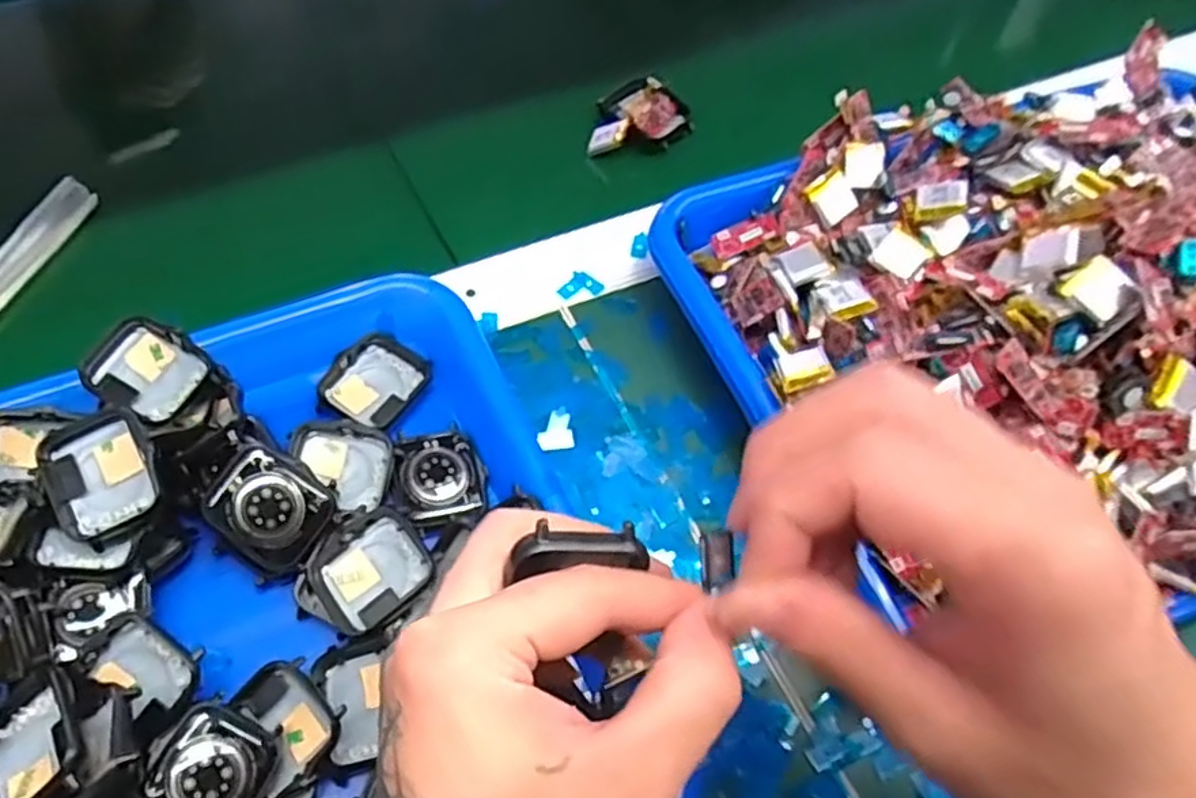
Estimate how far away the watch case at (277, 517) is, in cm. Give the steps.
Edge pixels: (221, 474), (314, 544)
True size ≈ 4.4 cm
Apparent size = sqrt((314 - 221)^2 + (544 - 474)^2) = 116 px
Focal length ≈ 790 px
Distance = focal length * true size / apparent size = 790 * 4.4 / 116 = 30.0 cm
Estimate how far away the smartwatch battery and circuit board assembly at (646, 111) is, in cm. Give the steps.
Edge pixels: (592, 129), (692, 129)
True size ≈ 5.5 cm
Apparent size = 692 - 592 = 100 px
Distance = focal length * true size / apparent size = 790 * 5.5 / 100 = 43.5 cm
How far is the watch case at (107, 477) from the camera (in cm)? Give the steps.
Edge pixels: (42, 494), (152, 447)
True size ≈ 4.3 cm
Apparent size = sqrt((152 - 42)^2 + (494 - 447)^2) = 120 px
Distance = focal length * true size / apparent size = 790 * 4.3 / 120 = 28.3 cm
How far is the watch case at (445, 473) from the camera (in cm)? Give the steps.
Edge pixels: (440, 433), (440, 525)
True size ≈ 3.8 cm
Apparent size = 525 - 433 = 92 px
Distance = focal length * true size / apparent size = 790 * 3.8 / 92 = 32.6 cm
